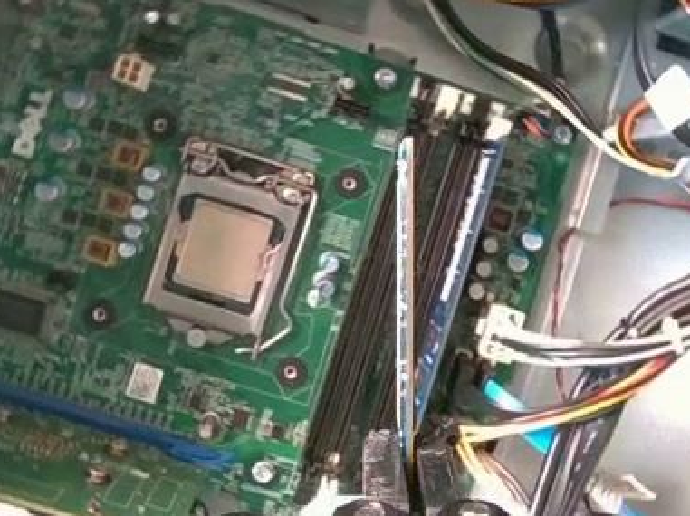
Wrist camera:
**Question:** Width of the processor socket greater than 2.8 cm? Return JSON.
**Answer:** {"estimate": true}

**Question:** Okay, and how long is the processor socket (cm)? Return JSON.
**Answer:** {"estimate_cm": 6.8}

